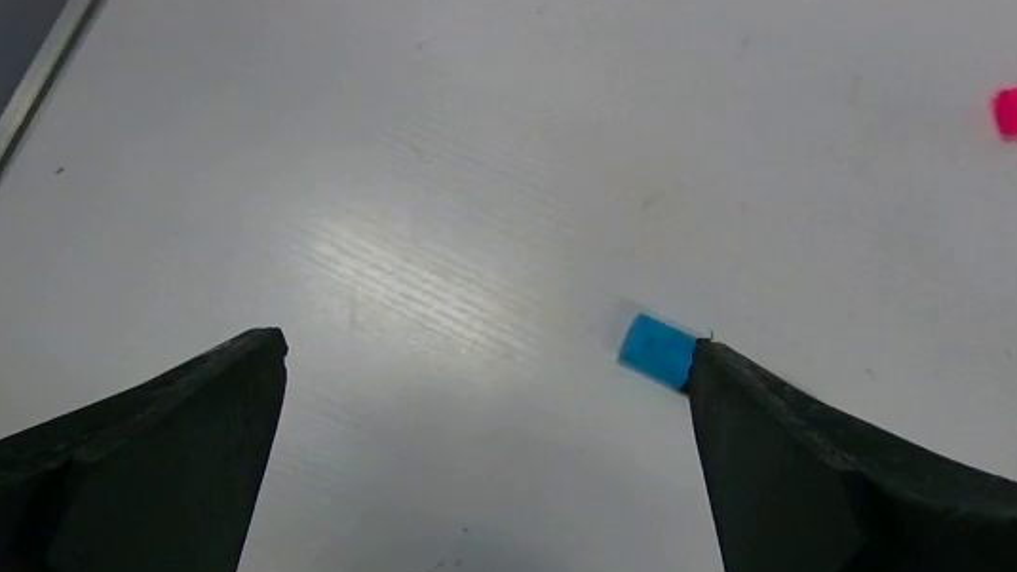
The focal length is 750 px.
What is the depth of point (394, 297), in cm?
36.0
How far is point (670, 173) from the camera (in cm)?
38.1
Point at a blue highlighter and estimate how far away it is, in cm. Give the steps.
Pixel: (660, 348)
Endpoints: (649, 377), (672, 325)
Span in pixels = sqrt((672 - 649)^2 + (377 - 325)^2) = 57 px
True span ≈ 2.7 cm
Distance from the camera = focal length * true span / span in pixels = 750 * 2.7 / 57 = 35.5 cm
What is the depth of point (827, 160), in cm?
39.0
